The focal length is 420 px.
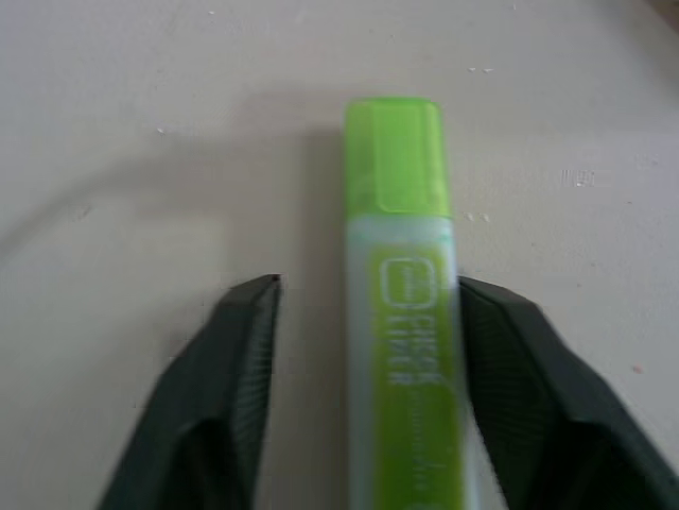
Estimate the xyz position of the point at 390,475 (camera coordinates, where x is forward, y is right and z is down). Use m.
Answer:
(0.079, 0.010, 0.042)

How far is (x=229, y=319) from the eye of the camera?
0.251 ft

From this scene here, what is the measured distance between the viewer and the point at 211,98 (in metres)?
0.12

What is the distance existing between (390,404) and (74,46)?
0.14 m

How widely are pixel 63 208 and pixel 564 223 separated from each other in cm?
13.7

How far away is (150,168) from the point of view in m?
0.12

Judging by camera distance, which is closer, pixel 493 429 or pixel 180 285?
pixel 493 429

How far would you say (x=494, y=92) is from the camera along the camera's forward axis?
0.12 metres

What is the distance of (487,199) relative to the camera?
0.11m

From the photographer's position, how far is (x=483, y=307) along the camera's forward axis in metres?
0.08

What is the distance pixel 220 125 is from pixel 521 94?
90 mm

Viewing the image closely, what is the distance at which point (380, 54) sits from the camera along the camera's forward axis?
0.416ft

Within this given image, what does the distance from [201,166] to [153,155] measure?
0.047 feet

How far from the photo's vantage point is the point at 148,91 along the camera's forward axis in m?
0.12

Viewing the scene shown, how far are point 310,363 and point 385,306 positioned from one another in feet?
0.08

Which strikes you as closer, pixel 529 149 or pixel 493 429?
pixel 493 429

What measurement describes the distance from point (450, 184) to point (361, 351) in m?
0.06

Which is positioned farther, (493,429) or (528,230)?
(528,230)

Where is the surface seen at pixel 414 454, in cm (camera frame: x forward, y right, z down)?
(8.0, 1.5, 3.8)

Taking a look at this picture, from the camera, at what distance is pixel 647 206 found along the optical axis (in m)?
0.11

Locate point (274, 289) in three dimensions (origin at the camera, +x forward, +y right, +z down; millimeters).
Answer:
(99, -15, 8)
